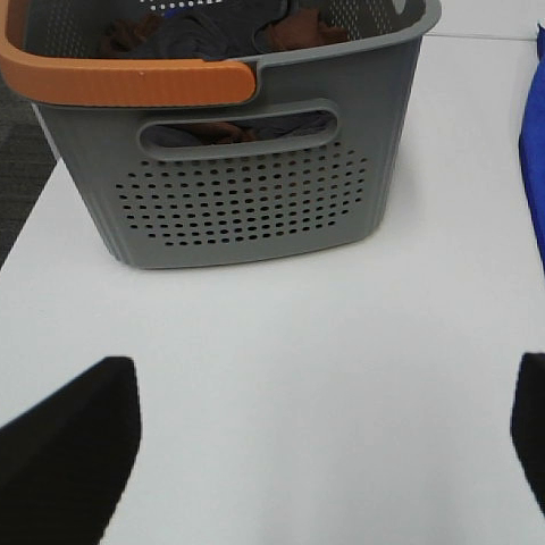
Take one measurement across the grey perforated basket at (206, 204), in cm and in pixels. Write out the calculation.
True size: about 23.5 cm
Opposite edges: (91, 215), (409, 90)
Apparent size = sqrt((409 - 91)^2 + (215 - 90)^2) = 342 px
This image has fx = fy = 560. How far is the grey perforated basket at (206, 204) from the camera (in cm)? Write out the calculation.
Depth = focal length * true size / apparent size = 560 * 23.5 / 342 = 38.5 cm
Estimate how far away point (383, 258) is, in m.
0.461
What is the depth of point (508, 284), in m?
0.446
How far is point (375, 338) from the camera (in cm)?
41.2
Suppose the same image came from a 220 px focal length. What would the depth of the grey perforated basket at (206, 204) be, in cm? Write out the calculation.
Depth = focal length * true size / apparent size = 220 * 23.5 / 342 = 15.1 cm
